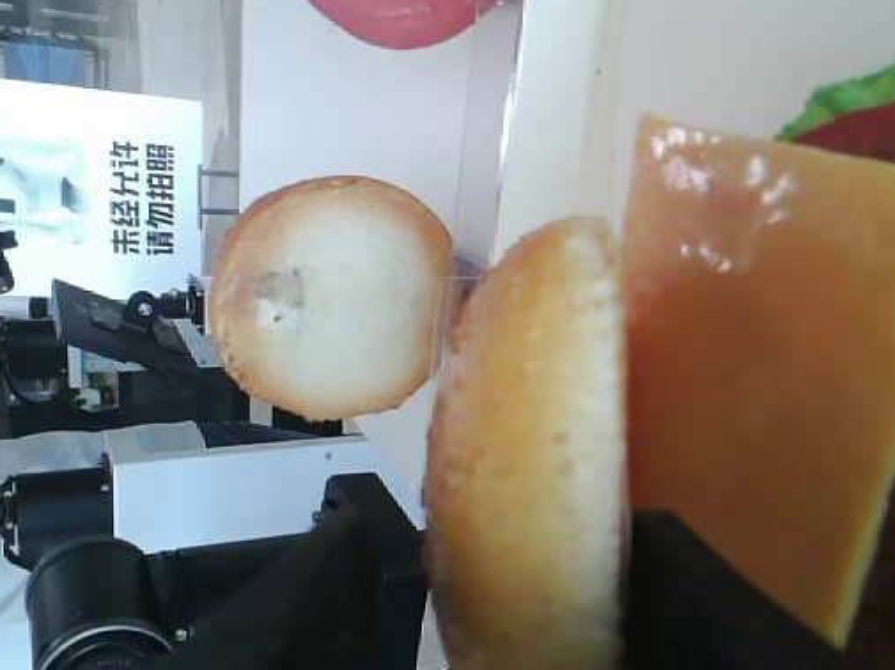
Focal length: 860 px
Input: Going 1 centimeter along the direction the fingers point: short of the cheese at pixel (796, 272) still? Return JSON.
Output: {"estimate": true}
